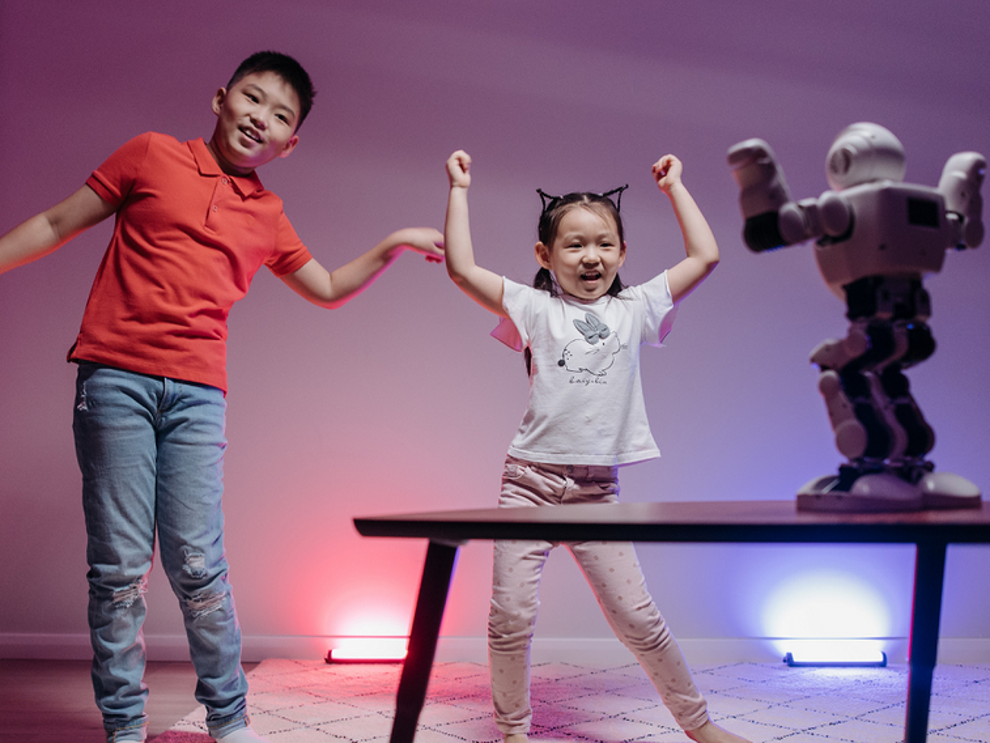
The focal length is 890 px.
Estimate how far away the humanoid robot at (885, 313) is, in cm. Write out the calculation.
Opposite edges: (856, 122), (871, 510)
Real size ~ 39.5 cm
Apparent size = sqrt((871 - 856)**2 + (510 - 122)**2) = 388 px
Distance from the camera = focal length * real size / apparent size = 890 * 39.5 / 388 = 90.6 cm
